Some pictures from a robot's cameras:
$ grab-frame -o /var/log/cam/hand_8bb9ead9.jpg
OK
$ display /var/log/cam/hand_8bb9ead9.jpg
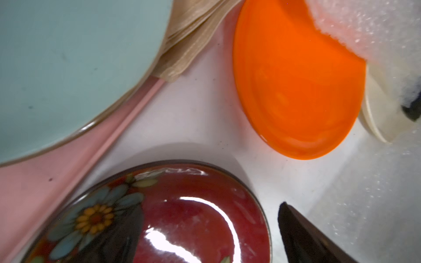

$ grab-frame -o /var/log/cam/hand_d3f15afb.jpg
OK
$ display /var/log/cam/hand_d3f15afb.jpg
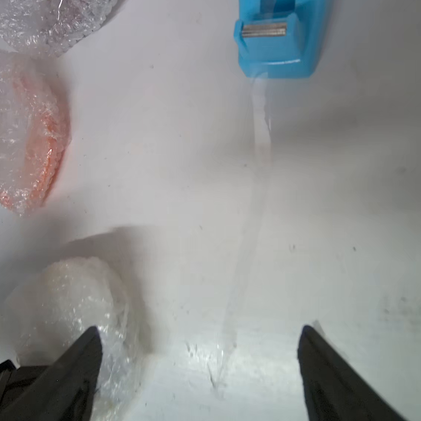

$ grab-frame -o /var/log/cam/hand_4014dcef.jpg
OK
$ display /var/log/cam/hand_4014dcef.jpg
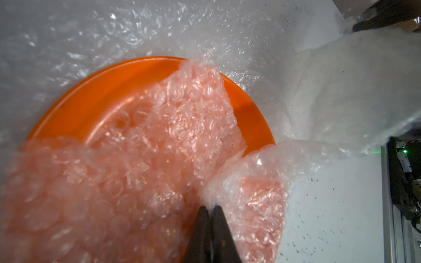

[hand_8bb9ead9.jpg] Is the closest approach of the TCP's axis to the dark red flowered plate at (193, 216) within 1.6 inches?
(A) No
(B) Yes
B
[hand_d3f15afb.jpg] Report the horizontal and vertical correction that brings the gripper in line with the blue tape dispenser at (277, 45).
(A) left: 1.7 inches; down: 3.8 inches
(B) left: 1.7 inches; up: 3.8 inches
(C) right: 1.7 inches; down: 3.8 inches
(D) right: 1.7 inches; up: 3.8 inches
D
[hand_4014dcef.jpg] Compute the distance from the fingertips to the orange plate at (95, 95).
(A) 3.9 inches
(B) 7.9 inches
A
